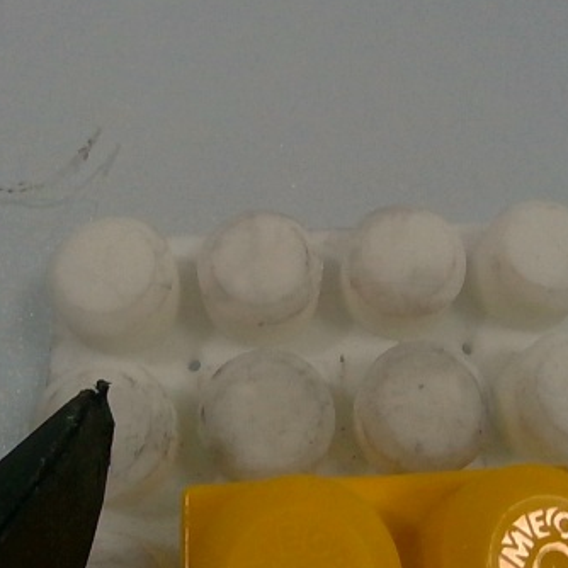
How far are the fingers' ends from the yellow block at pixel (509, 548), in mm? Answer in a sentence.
The yellow block at pixel (509, 548) is located 29 millimeters from the end effector's fingertips.

